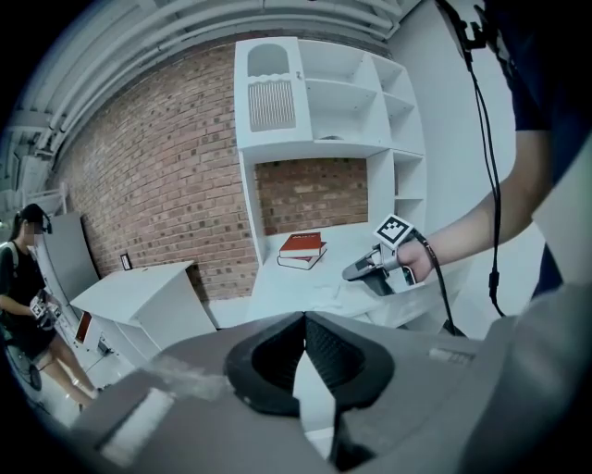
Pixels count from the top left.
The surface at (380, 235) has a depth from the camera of 27.1 cm.
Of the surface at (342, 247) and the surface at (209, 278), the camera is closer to the surface at (342, 247).
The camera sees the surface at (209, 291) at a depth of 96.1 cm.
